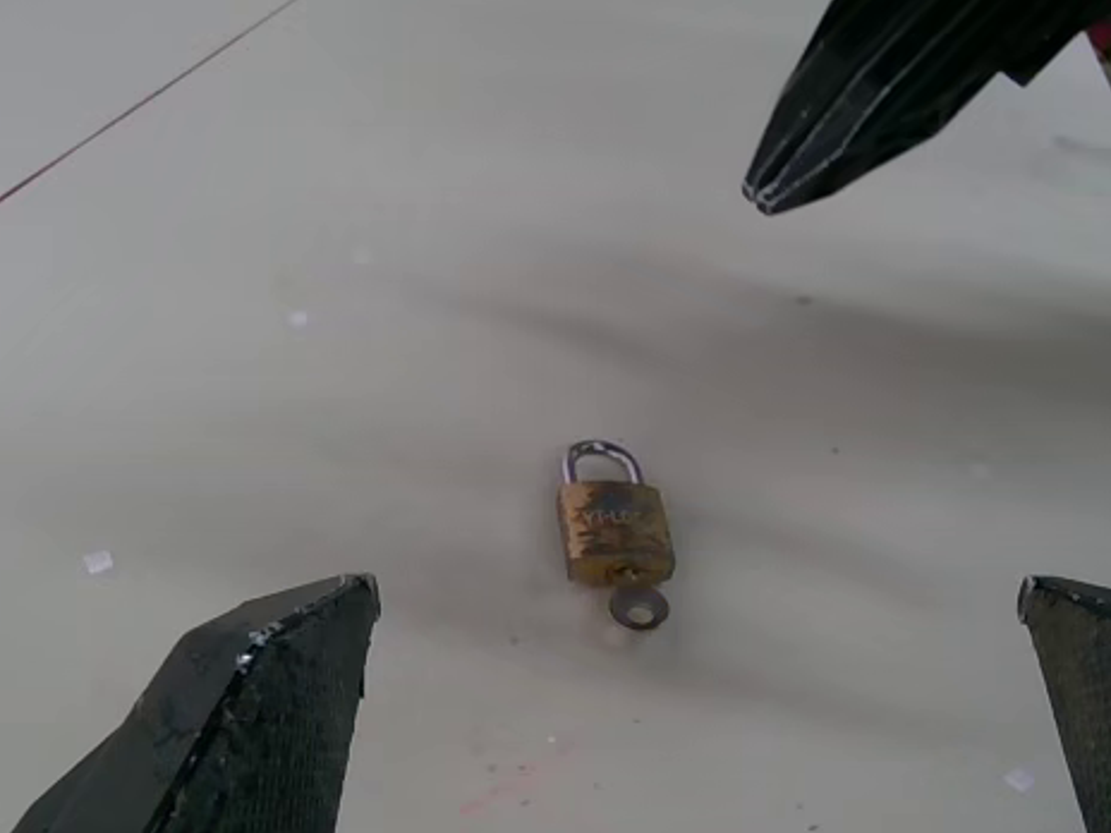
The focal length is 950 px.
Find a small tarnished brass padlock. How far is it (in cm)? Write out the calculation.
Position in the image: (616, 532)
Edge pixels: (562, 523), (661, 506)
Apparent size = sqrt((661 - 562)**2 + (523 - 506)**2) = 100 px
True size ~ 2.2 cm
Distance from the camera = focal length * true size / apparent size = 950 * 2.2 / 100 = 20.9 cm
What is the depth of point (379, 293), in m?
0.260
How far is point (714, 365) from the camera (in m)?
0.255
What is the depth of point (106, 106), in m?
0.317
